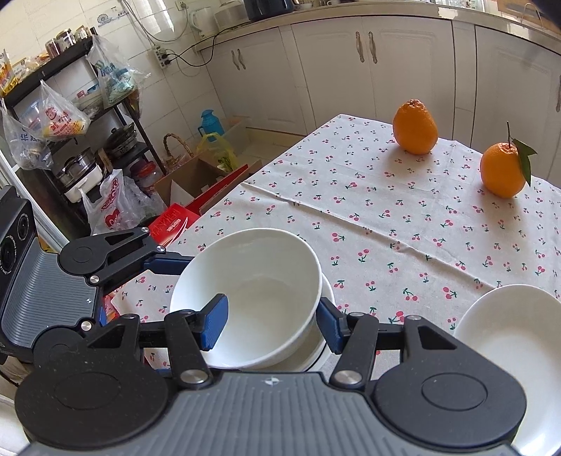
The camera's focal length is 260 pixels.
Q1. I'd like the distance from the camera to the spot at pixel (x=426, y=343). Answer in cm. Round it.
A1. Looks like 8 centimeters.

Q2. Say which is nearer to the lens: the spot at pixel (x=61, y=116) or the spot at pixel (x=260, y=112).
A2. The spot at pixel (x=61, y=116) is nearer.

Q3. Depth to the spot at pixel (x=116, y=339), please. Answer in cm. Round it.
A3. 8 centimeters or so.

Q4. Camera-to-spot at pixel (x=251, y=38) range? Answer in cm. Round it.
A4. It's 113 centimeters away.

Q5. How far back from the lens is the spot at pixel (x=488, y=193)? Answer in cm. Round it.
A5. 29 centimeters, roughly.

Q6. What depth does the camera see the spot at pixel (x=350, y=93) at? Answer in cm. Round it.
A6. Estimated at 104 centimeters.

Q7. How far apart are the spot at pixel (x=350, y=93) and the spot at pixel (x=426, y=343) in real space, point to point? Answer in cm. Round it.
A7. approx 125 centimeters

